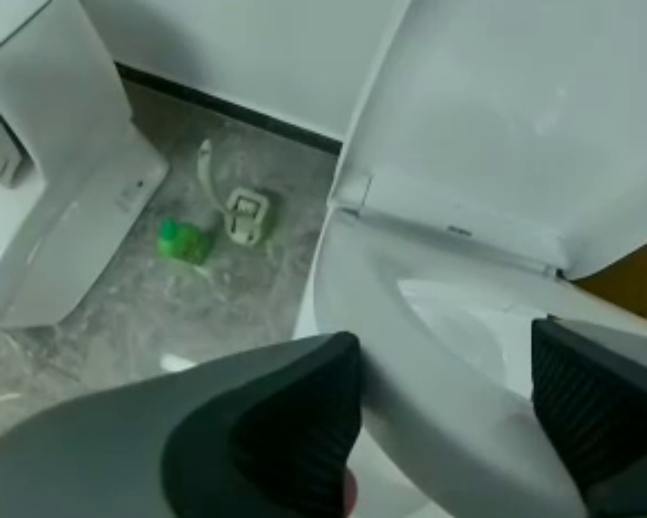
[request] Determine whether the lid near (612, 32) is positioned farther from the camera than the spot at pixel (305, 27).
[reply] no
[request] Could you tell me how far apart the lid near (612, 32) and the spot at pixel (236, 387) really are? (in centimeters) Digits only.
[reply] 29.4
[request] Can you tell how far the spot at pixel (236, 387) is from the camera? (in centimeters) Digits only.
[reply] 7.0
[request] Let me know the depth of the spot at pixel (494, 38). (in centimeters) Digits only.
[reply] 19.3
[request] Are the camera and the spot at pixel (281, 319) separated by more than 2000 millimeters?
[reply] no
